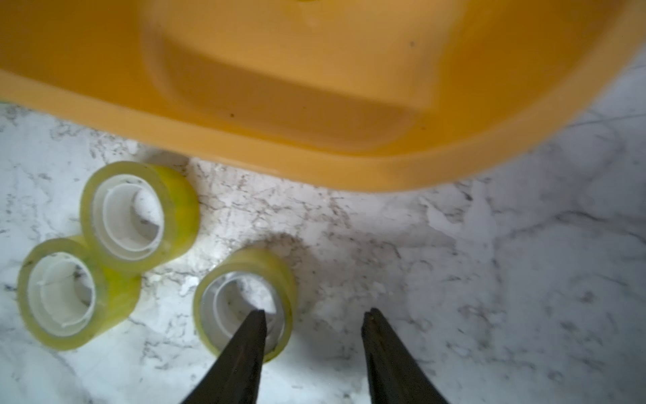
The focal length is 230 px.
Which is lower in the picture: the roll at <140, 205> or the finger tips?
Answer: The finger tips
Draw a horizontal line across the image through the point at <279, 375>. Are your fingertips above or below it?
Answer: Above
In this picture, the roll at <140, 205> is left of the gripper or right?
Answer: Left
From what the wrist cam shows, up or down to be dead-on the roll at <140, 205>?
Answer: Up
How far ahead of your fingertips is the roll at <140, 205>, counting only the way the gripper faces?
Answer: 4.0 cm
